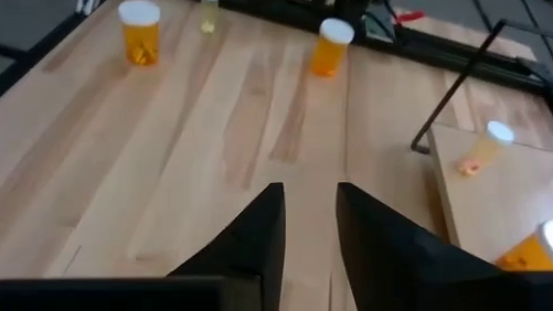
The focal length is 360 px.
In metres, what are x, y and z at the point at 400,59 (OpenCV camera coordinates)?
(0.206, -0.161, 0.584)

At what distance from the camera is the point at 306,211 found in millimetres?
359

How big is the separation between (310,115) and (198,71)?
0.16 m

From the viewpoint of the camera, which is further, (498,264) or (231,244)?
(498,264)

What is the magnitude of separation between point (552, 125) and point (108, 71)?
25.65 inches

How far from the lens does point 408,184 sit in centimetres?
40.9

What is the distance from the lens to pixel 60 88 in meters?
0.40

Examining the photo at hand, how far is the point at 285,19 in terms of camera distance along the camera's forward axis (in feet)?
1.87

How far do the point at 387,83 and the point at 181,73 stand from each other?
29.8 centimetres

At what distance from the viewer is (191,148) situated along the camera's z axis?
380 millimetres

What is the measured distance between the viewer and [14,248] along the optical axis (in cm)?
28.3

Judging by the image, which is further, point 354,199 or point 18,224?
point 18,224

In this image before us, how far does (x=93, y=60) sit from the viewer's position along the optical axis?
435 mm

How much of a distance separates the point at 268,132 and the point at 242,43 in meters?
0.18

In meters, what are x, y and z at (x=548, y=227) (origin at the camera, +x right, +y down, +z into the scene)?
(0.198, 0.053, 0.257)

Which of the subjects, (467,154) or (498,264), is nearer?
(498,264)

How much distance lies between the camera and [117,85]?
416 millimetres
